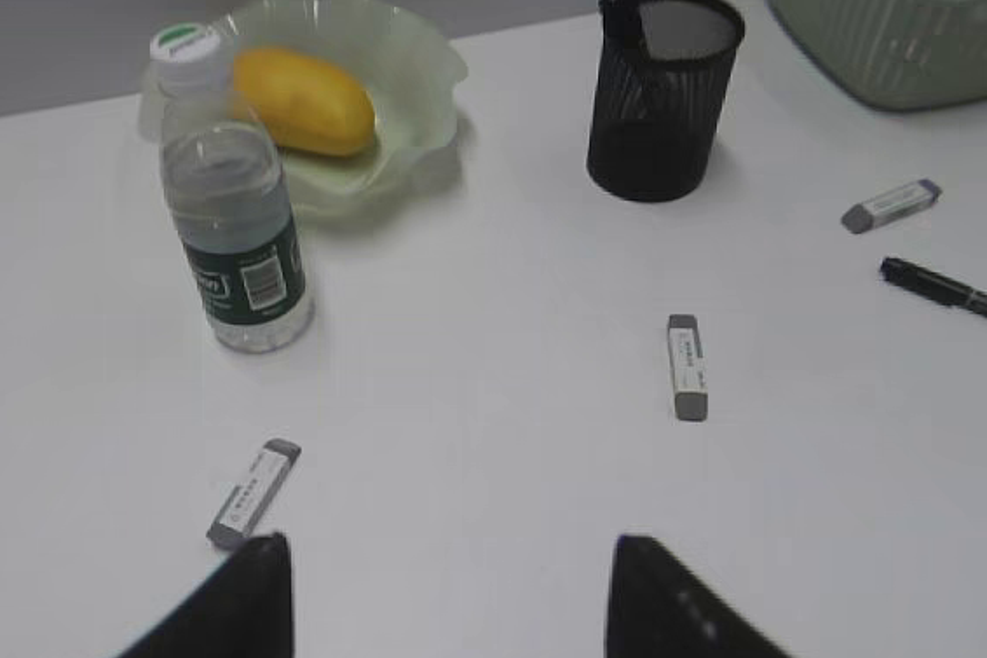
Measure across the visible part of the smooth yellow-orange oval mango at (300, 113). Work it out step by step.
True size ≈ 6.3 cm
Edge pixels: (294, 146), (312, 56)
Size in pixels = √((312 − 294)² + (146 − 56)²) = 92 px
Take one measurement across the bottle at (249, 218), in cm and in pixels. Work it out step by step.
True size ≈ 5.6 cm
Edge pixels: (180, 235), (290, 209)
Size in pixels = √((290 − 180)² + (235 − 209)²) = 113 px
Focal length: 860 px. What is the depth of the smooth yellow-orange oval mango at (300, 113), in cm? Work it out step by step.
Depth = focal length × true size ÷ size in pixels = 860 × 6.3 ÷ 92 = 58.9 cm
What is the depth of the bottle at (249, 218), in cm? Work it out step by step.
Depth = focal length × true size ÷ size in pixels = 860 × 5.6 ÷ 113 = 42.6 cm
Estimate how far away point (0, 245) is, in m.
0.55
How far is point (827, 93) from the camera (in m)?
0.63
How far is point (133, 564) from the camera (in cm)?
40.6
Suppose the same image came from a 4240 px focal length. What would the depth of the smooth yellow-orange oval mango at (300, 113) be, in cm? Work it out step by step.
Depth = focal length × true size ÷ size in pixels = 4240 × 6.3 ÷ 92 = 290.3 cm
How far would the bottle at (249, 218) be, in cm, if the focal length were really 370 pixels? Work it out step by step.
Depth = focal length × true size ÷ size in pixels = 370 × 5.6 ÷ 113 = 18.3 cm
